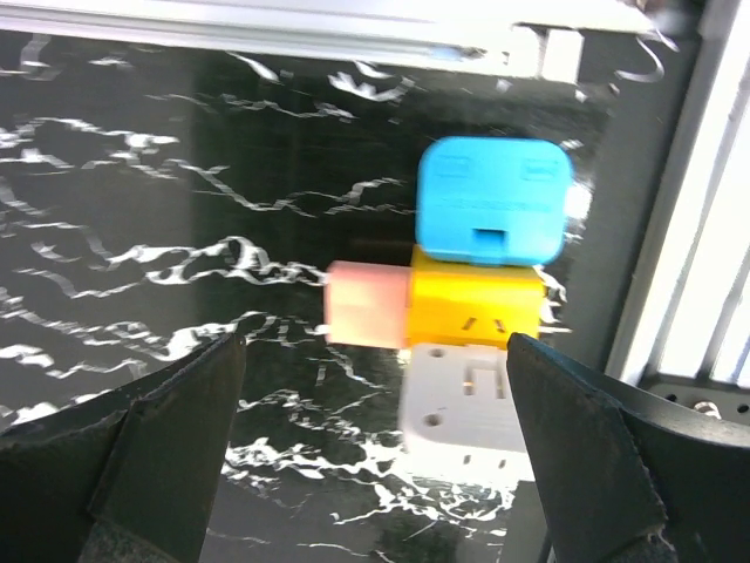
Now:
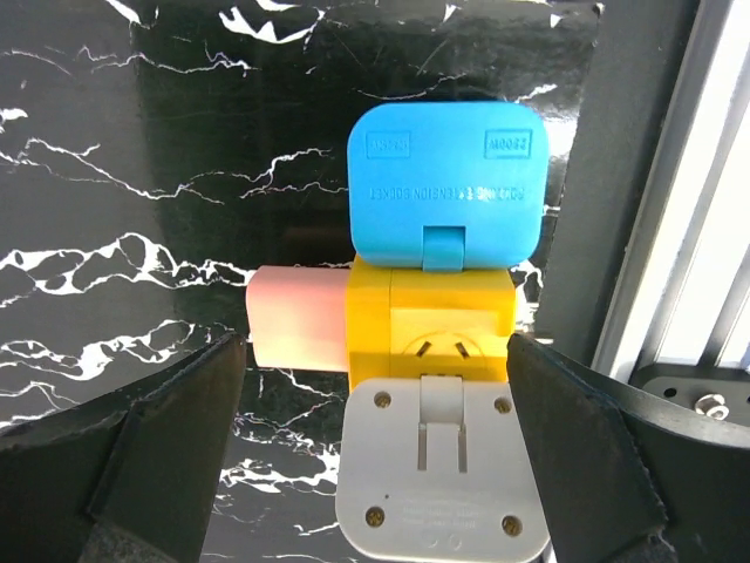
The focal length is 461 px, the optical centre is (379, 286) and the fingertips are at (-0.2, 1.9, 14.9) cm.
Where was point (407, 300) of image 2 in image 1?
[458, 284]
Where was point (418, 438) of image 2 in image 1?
[466, 377]
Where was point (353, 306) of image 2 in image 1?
[417, 286]
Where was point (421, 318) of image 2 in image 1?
[468, 298]
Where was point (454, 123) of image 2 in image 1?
[501, 153]
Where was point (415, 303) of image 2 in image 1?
[464, 287]
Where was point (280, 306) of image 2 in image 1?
[357, 292]
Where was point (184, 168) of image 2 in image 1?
[287, 187]
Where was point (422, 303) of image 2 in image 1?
[469, 287]
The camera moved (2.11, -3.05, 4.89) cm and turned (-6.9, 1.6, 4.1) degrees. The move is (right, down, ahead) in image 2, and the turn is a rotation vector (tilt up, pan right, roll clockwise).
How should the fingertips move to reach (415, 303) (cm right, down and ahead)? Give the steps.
In image 1: (464, 287)
Lens distortion: small
Without the rotation = (464, 287) rotated by (6.9, -1.6, -4.1) degrees = (449, 226)
Disparity in y = 226 - 303 = -77 px
Pixels from centre = 226 - 286 = -60 px
Depth = (focal length · move down - pixels from centre · move ahead) / disparity = (461 · (-3.05) - (-60) · 4.89) / (-77) = (-1406.05 - (-293.4)) / (-77) = -1112.65 / (-77) = 14.5 cm
Right of the camera = (x - centre x) · depth / focal length = (415 - 379) · 14.5 / 461 = 1.1 cm
Down from the camera = (y - centre y) · depth / focal length = (303 - 286) · 14.5 / 461 = 0.5 cm
Offset = (right, down, depth) - fingertips = (1.1, 0.5, 14.5) - (-0.2, 1.9, 14.9) = (1.3, -1.4, -0.4) cm
Would the fingertips close on that exact spot? maybe
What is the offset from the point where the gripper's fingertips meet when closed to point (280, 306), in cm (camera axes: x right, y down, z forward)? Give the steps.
In image 1: (357, 292)
Lens distortion: small
Without the rotation = (357, 292) rotated by (6.9, -1.6, -4.1) degrees = (342, 238)
Disparity in y = 238 - 306 = -68 px
Pixels from centre = 238 - 286 = -48 px
Depth = (focal length · move down - pixels from centre · move ahead) / disparity = (461 · (-3.05) - (-48) · 4.89) / (-68) = (-1406.05 - (-234.72)) / (-68) = -1171.33 / (-68) = 17.2 cm
Right of the camera = (x - centre x) · depth / focal length = (280 - 379) · 17.2 / 461 = -3.7 cm
Down from the camera = (y - centre y) · depth / focal length = (306 - 286) · 17.2 / 461 = 0.7 cm
Offset = (right, down, depth) - fingertips = (-3.7, 0.7, 17.2) - (-0.2, 1.9, 14.9) = (-3.5, -1.2, 2.3) cm
Would the fingertips close on that exact spot? no
